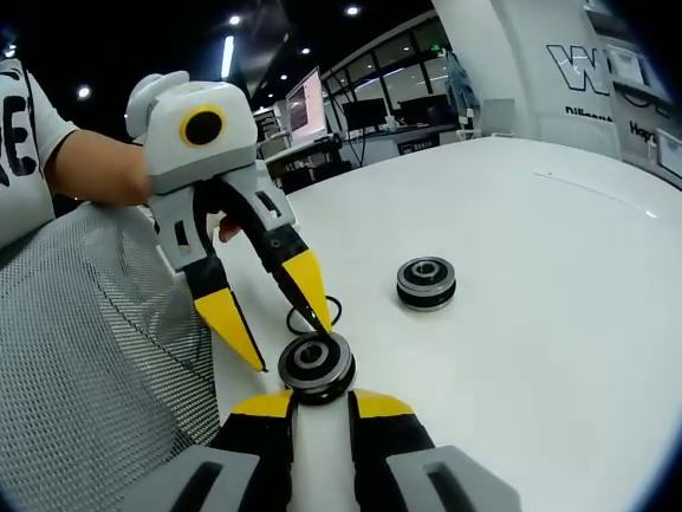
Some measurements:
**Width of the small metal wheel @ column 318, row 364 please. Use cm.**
4.0

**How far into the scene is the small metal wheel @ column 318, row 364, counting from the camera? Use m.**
0.127

